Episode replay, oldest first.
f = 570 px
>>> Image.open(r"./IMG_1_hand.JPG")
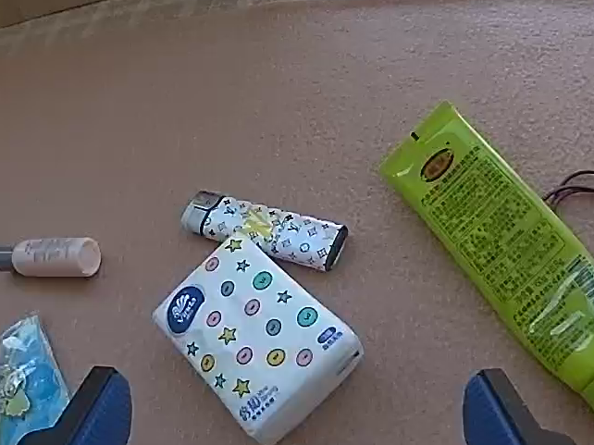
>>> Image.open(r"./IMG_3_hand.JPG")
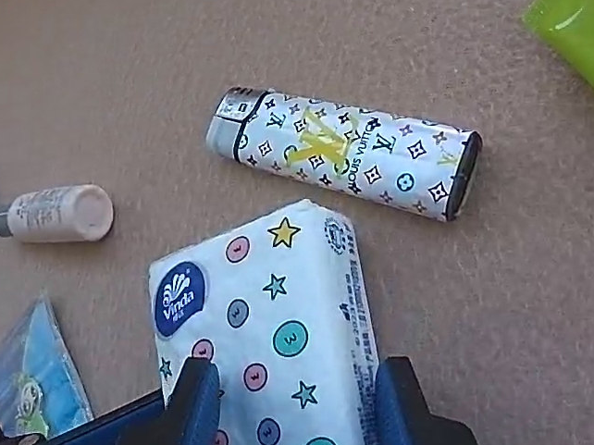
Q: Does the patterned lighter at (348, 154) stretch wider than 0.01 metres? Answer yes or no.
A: Yes
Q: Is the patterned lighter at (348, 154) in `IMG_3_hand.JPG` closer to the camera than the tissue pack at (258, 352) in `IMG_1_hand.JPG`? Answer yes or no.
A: Yes
